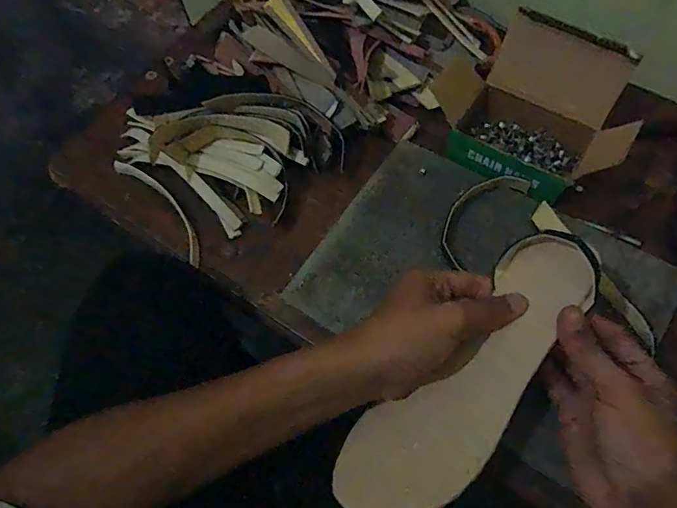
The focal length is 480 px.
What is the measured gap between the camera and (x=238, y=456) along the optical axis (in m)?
0.311

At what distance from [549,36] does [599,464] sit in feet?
1.236

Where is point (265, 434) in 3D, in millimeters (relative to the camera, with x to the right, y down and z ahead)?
(-48, 119, 308)

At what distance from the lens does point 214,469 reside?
31.1cm

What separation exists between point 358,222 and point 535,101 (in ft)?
0.722

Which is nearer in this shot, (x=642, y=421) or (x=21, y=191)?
(x=642, y=421)

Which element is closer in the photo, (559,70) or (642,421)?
(642,421)

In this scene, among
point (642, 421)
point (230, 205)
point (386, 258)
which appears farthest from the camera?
point (230, 205)

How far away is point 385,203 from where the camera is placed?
47.0 centimetres

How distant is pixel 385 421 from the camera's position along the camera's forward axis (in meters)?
0.377

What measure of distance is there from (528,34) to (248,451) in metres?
0.443

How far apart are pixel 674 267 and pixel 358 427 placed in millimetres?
316

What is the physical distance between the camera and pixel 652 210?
46.7cm

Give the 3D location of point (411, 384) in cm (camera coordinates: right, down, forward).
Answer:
(5.1, 9.1, 32.7)

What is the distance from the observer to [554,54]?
0.465 m

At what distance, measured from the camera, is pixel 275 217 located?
1.590 ft

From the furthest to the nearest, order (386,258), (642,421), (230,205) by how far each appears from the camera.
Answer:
(230,205)
(386,258)
(642,421)

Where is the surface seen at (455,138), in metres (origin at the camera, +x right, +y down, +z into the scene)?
(0.117, -0.115, 0.484)

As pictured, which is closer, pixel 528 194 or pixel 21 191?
pixel 528 194

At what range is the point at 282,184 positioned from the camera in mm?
475

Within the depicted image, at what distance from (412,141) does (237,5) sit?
0.276m

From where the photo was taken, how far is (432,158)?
19.57 inches

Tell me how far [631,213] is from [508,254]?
206mm
